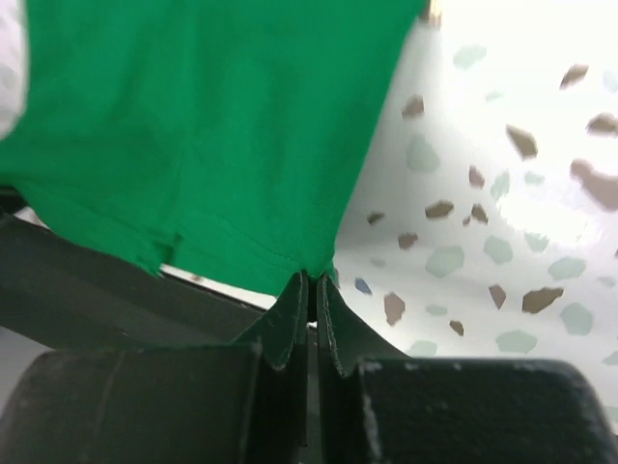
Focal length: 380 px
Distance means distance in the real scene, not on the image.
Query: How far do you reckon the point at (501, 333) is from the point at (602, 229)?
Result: About 7.0 cm.
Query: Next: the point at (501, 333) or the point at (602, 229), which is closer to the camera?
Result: The point at (602, 229) is nearer.
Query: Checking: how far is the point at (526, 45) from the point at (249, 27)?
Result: Just about 12.7 cm.
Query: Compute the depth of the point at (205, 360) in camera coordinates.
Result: 3.3 cm, roughly.
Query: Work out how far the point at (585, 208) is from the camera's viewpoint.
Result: 16.9 cm.
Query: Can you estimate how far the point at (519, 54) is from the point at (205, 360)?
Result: Estimated: 18.0 cm.
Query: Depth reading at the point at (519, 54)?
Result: It's 15.8 cm away.
